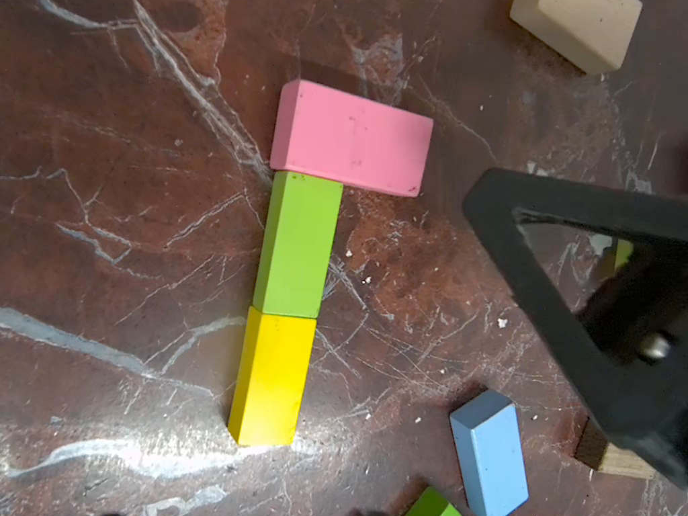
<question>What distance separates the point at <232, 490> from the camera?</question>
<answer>~7.2 inches.</answer>
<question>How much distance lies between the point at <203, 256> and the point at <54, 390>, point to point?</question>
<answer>~2.7 inches.</answer>
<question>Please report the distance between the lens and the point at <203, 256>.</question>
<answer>~6.4 inches.</answer>
